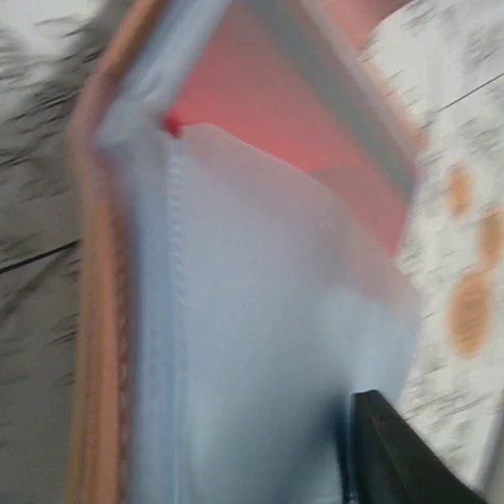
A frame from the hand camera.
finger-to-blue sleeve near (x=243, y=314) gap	1.0 inches
